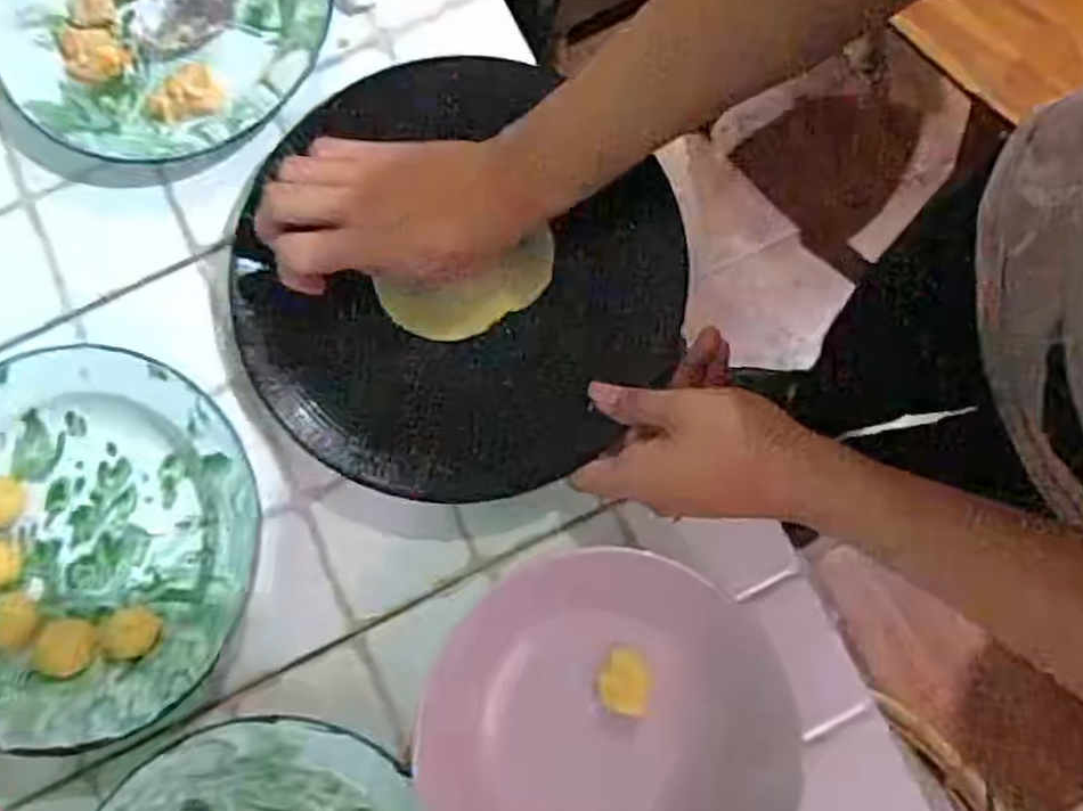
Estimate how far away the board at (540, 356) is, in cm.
52.1
